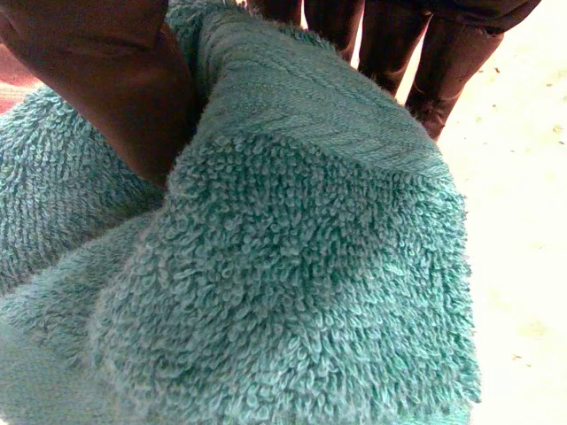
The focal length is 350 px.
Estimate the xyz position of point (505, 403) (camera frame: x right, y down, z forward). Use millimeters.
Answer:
(368, 317, 565)

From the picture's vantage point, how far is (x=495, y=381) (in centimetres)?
57.2

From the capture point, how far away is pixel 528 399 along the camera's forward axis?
549mm

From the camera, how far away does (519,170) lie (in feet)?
1.788

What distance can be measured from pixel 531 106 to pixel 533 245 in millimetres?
216

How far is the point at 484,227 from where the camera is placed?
0.573 metres

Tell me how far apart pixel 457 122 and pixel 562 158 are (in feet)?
0.516

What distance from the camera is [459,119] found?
0.587 meters

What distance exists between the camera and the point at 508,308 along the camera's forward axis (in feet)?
1.833

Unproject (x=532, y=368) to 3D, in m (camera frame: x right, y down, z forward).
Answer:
(0.398, 0.251, 0.545)

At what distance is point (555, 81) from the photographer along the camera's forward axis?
1.698 ft

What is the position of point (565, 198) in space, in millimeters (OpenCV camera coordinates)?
(426, -16, 516)

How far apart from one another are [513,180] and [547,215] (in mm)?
71

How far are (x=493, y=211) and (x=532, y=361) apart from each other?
0.799ft

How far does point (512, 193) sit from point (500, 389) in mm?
322

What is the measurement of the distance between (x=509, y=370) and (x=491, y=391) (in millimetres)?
49

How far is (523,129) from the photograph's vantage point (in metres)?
0.541

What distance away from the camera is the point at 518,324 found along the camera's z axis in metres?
0.552
